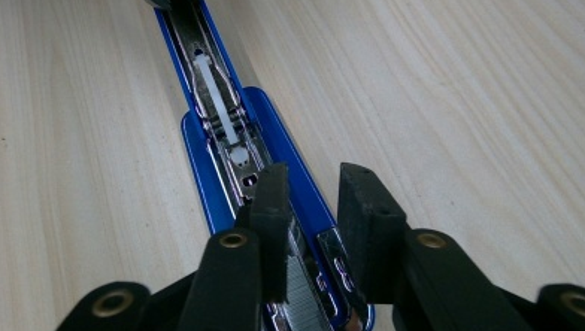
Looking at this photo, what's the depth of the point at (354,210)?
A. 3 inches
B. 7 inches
A
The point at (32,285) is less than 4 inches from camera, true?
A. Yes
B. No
B
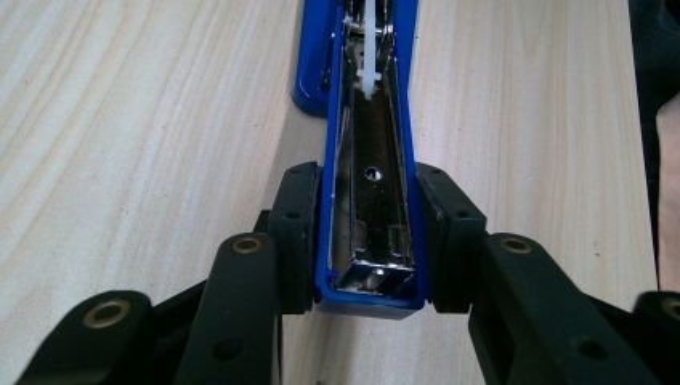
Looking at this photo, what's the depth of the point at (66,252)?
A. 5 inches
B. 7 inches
A
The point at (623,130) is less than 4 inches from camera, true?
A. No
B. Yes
A
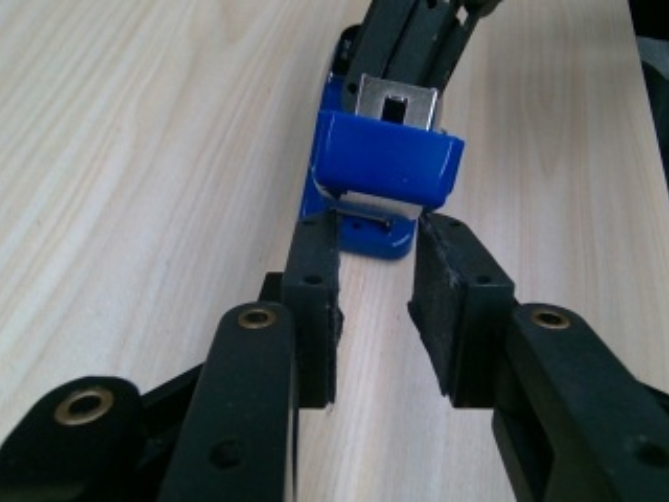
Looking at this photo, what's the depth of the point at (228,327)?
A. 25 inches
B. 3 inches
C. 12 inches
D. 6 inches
B
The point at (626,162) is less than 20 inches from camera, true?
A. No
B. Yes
B
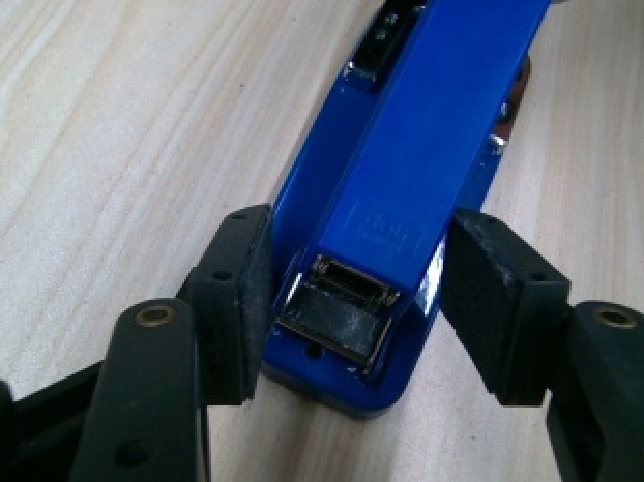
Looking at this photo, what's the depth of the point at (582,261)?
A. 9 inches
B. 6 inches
B
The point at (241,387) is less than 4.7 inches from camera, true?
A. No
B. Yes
B
